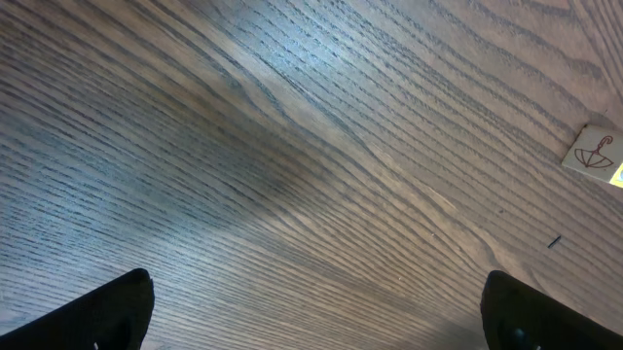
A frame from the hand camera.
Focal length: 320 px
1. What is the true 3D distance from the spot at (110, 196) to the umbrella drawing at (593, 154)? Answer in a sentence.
I'd say 10.9 in.
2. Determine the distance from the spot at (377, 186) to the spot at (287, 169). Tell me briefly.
2.1 in or so.
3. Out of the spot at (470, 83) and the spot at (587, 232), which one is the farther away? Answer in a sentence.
It's the spot at (587, 232).
